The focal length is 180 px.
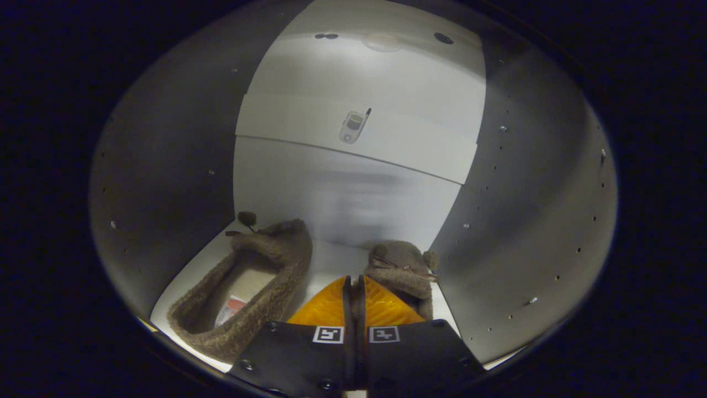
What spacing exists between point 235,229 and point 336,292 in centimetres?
21.1

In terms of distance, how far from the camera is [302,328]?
6.2cm

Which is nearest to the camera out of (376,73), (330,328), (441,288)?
(330,328)

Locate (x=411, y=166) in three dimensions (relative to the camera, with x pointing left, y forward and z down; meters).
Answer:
(-0.068, 0.217, -0.057)

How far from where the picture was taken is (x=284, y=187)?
0.228 metres

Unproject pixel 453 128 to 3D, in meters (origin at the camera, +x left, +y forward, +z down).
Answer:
(-0.125, 0.192, -0.116)

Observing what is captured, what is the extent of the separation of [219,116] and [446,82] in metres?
0.288

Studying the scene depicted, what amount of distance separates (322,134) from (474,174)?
0.203m

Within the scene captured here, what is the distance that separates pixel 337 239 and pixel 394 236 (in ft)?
0.283

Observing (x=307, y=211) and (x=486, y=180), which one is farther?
(x=307, y=211)

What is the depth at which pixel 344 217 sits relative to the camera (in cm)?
25.0

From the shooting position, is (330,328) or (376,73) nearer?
(330,328)

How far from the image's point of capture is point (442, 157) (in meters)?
0.210

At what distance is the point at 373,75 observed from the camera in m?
0.164

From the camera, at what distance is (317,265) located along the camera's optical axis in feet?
0.710

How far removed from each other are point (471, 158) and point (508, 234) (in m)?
0.132

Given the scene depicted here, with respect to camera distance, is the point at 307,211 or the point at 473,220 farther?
the point at 307,211

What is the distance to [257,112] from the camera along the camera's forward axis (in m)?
0.178

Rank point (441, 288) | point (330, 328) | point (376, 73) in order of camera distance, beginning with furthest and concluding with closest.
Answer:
point (441, 288) > point (376, 73) > point (330, 328)

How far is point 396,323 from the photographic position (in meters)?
0.074

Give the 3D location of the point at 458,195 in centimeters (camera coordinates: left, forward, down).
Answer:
(-14.4, 23.1, -1.7)

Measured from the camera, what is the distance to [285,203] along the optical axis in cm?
24.0

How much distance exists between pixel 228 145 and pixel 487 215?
0.335m
